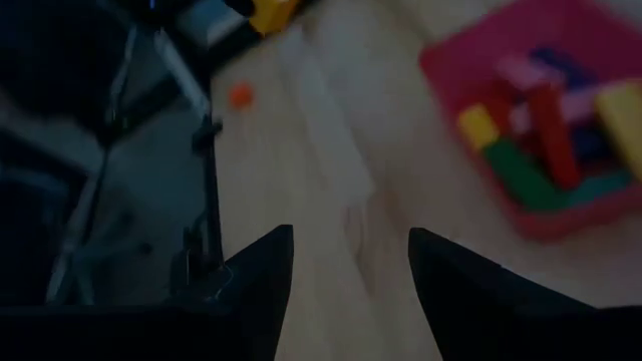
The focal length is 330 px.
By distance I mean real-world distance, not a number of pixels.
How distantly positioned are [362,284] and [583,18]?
275 millimetres

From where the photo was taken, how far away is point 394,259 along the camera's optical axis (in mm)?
283

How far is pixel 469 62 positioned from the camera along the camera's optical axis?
0.30 metres

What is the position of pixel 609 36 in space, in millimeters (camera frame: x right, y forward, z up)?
(207, 235, 106)

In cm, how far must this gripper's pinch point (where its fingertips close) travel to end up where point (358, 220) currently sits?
21.1

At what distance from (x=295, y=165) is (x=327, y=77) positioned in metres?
0.14

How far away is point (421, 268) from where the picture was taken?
0.10 metres

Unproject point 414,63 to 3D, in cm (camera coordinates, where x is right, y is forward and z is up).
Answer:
(10.7, 38.3, 14.0)

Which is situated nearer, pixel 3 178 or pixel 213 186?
pixel 213 186

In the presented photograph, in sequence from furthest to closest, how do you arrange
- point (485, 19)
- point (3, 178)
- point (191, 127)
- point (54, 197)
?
point (54, 197) → point (3, 178) → point (191, 127) → point (485, 19)

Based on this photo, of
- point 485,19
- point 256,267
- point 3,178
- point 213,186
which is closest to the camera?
point 256,267

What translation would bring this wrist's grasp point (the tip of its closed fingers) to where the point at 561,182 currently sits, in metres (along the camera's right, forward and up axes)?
(0.156, 0.118, 0.019)

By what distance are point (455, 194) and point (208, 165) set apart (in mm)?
348

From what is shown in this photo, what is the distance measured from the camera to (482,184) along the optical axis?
0.28 metres

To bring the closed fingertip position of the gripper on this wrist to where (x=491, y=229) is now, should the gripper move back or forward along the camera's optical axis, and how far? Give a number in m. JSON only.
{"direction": "forward", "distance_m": 0.149}

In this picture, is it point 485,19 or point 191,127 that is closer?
point 485,19

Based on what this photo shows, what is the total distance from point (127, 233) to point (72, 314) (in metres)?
2.23

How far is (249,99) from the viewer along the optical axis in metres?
0.51

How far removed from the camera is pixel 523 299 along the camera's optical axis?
61 millimetres

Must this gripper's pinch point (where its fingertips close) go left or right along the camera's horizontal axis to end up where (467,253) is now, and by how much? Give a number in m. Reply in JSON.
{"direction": "right", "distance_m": 0.026}

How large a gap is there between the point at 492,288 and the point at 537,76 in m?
0.27

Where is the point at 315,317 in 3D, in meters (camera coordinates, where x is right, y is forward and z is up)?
(-0.008, 0.291, -0.120)

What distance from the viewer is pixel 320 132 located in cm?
40.2

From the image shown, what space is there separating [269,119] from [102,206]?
2.32 metres

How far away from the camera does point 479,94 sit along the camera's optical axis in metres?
0.31

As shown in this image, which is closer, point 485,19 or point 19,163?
point 485,19

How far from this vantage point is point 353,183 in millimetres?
342
